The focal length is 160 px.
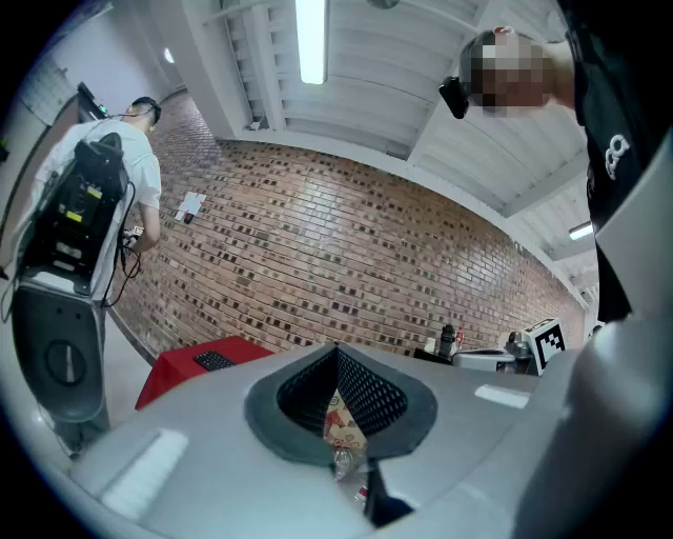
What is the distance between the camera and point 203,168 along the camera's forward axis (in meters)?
1.239

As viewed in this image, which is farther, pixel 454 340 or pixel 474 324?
pixel 474 324

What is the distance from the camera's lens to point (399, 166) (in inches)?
54.75

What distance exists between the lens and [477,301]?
113.9 cm

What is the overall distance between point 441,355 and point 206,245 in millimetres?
1883

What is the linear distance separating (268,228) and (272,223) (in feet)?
0.172

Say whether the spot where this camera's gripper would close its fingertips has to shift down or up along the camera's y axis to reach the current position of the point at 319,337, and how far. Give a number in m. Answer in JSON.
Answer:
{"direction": "down", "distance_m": 0.416}

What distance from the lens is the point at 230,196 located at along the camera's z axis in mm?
1182

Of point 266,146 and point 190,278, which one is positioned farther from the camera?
point 266,146

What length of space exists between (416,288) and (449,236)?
626mm

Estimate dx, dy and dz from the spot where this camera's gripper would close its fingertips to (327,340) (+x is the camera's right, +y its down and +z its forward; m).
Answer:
(-0.060, 0.438, 0.887)

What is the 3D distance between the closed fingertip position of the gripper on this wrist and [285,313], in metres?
1.002

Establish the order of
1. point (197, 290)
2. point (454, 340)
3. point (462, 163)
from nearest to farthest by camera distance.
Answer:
point (454, 340), point (197, 290), point (462, 163)

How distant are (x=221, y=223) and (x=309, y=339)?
44.83 inches

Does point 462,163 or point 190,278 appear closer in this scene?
point 190,278

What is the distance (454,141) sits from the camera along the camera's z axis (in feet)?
3.700

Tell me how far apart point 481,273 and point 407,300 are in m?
0.885

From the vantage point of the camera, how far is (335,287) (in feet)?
3.541

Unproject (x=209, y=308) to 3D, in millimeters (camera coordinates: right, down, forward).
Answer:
(-922, 313, 972)

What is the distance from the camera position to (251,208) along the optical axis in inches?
45.94

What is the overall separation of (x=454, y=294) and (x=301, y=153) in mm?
1889

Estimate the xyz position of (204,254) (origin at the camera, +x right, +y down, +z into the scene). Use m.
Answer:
(-1.038, -0.097, 1.056)

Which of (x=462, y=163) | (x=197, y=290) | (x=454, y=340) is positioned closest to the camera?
(x=454, y=340)

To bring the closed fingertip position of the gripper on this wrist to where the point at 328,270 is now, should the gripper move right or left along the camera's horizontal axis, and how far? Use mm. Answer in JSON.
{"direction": "left", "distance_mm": 55}

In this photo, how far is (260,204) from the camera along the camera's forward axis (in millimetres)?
1180

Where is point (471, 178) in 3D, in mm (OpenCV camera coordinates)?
(1621, -1050, 1405)

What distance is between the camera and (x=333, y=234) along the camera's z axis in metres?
1.166
